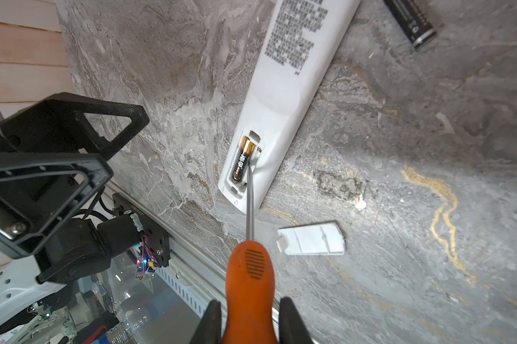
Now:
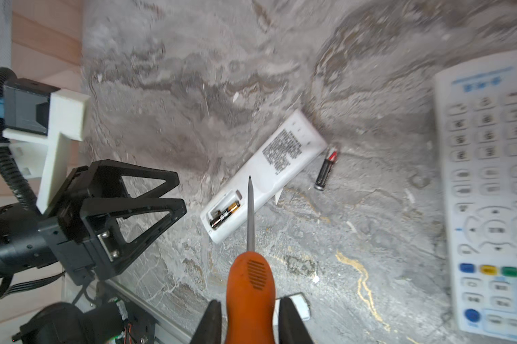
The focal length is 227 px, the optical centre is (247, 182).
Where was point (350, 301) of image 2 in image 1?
[413, 239]
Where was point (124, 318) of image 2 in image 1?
[139, 230]
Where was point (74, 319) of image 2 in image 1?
[84, 230]
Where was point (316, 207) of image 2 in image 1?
[379, 90]
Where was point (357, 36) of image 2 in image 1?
out of view
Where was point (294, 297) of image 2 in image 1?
[325, 226]
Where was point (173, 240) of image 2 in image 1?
[174, 151]
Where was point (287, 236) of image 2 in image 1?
[322, 142]
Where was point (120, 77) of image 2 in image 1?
out of view
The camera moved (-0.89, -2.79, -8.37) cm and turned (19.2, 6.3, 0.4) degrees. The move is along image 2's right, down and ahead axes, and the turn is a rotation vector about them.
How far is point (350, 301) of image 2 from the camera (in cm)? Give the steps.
Match in image 1: (413, 239)
Lens distortion: small, but non-square pixels can throw off triangulation
Depth ≈ 22.3 cm
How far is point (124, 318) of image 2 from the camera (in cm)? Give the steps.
Match in image 1: (139, 230)
Lens distortion: small, but non-square pixels can throw off triangulation
Depth ≈ 42.4 cm
